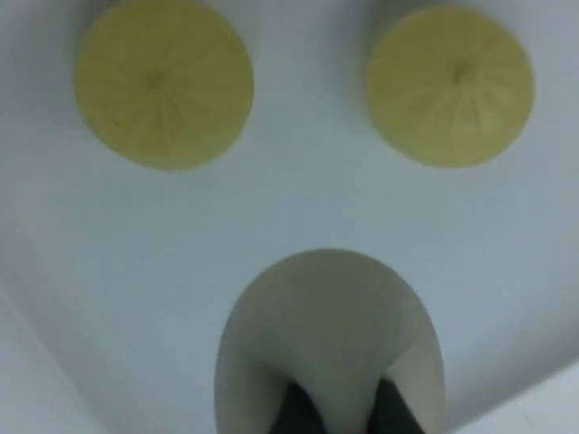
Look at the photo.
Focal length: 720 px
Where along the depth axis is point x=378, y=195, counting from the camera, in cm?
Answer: 26.9
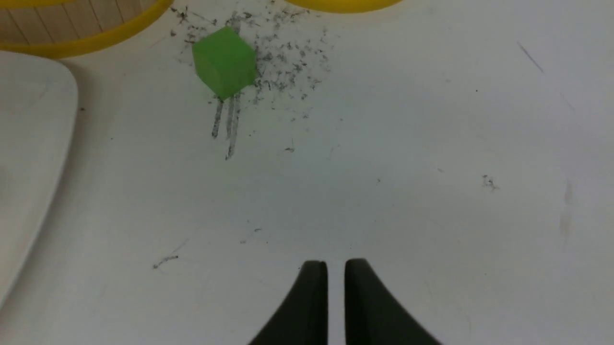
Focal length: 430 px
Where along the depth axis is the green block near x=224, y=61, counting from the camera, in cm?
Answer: 32.2
